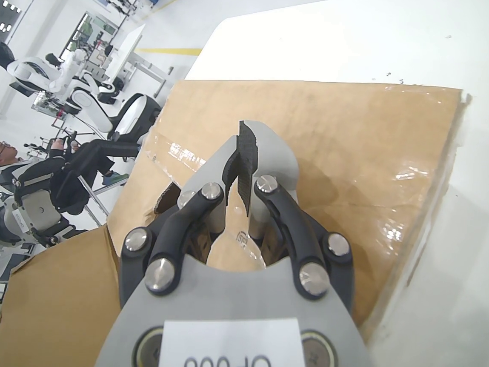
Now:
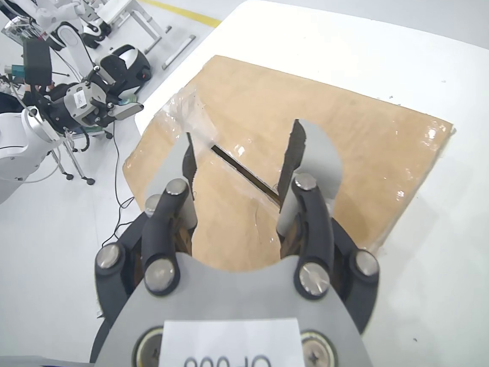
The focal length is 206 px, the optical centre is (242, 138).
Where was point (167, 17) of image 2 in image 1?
[169, 59]
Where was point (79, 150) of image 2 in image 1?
[109, 200]
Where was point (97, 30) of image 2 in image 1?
[111, 87]
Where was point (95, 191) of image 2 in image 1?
hidden
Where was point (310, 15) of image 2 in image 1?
[283, 15]
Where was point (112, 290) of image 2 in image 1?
on the gripper
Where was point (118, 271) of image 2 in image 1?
on the gripper
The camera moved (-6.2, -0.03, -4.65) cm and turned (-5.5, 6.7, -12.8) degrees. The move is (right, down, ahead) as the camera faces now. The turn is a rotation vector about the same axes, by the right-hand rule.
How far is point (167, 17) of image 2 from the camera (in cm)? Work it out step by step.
Same point in image 1: (169, 59)
Lens distortion: small
Corrected for the turn = (169, 59) rotated by (5.5, -6.7, 12.8) degrees = (160, 12)
Shift in x = 160 - 167 = -7 px, too small to triangulate
Depth by eye ≈ 270.5 cm
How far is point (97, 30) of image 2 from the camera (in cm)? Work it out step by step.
Same point in image 1: (111, 87)
Lens distortion: too large to triangulate
Depth by eye ≈ 367.6 cm
